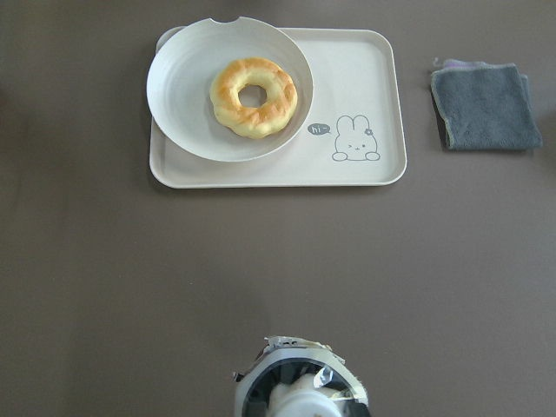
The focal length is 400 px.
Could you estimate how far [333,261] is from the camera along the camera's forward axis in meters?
0.463

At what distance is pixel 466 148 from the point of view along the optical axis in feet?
1.672

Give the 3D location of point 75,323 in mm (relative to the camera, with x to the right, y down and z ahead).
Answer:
(-214, 119, 424)

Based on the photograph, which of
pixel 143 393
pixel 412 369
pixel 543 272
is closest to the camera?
pixel 143 393

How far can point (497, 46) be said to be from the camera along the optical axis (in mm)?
564

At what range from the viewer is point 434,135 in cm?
51.8

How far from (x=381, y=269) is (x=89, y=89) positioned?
415 mm

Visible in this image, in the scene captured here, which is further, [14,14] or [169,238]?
[14,14]

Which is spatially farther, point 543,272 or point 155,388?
point 543,272

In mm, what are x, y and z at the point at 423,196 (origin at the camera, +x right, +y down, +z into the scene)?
(177, -17, 494)

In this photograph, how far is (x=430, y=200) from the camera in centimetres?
49.3

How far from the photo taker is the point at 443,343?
447 millimetres

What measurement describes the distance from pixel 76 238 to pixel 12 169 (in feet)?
0.375

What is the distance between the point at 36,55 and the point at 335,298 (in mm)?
475

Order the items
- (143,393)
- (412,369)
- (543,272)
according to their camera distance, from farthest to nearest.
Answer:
(543,272) → (412,369) → (143,393)

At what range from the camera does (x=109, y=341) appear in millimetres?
422

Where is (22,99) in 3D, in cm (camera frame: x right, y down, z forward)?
(-31.1, -13.5, 48.9)

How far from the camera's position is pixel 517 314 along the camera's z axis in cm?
46.3

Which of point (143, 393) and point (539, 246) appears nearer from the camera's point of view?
point (143, 393)

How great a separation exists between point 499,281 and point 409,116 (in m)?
0.228

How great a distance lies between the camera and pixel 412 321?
452 mm

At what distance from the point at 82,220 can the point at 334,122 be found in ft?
1.052

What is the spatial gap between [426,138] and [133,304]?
0.403 m
